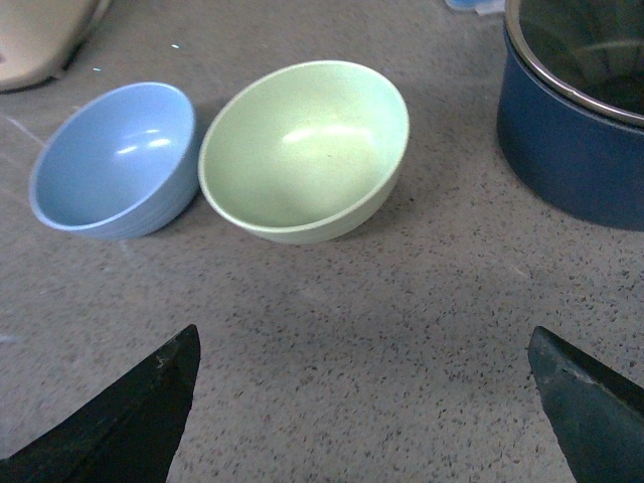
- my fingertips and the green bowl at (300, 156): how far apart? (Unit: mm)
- About 221 mm
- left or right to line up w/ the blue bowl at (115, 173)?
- Left
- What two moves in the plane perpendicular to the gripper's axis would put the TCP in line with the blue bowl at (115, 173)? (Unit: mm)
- 183 mm left, then 45 mm down
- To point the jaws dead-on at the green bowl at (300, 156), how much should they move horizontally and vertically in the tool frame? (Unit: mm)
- 25 mm left, then 23 mm down
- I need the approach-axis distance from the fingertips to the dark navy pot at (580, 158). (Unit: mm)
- About 116 mm
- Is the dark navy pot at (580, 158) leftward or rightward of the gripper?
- Right
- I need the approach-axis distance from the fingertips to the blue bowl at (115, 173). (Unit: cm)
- About 24.5 cm
